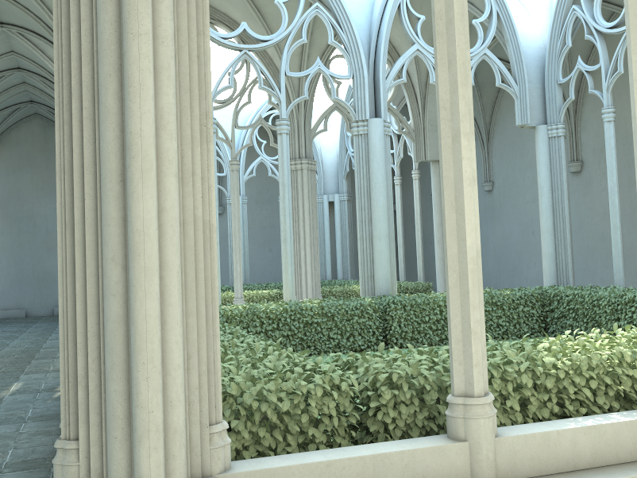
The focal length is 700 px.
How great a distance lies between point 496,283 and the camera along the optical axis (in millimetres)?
23735

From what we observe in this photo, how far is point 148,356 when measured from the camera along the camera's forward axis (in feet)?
9.62

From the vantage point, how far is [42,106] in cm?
2509

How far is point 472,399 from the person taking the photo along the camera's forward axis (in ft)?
11.8

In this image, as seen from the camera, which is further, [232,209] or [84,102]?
[232,209]

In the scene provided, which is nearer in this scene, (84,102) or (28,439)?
(84,102)

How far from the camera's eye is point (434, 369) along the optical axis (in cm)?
429

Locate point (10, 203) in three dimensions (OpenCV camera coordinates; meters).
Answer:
(-11.69, -1.35, 26.86)

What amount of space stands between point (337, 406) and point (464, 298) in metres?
0.99

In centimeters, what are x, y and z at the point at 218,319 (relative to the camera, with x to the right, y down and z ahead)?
(-47, 38, 332)

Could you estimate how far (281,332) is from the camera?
1108cm

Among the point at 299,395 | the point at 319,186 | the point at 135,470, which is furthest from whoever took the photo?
the point at 319,186

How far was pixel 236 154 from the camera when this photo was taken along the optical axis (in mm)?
16720

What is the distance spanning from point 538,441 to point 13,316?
2616cm

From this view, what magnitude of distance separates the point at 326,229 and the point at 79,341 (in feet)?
75.1

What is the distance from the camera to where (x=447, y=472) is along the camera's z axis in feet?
11.7

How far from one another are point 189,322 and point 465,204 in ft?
5.02

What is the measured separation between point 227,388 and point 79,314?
98 cm

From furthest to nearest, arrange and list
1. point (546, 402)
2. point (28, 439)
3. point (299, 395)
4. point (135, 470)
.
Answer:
1. point (28, 439)
2. point (546, 402)
3. point (299, 395)
4. point (135, 470)

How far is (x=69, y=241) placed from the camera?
3.11 metres

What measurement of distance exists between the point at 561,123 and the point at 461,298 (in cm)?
1098

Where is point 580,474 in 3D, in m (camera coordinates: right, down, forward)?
(1.37, 1.24, 3.71)

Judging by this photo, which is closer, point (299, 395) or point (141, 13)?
point (141, 13)
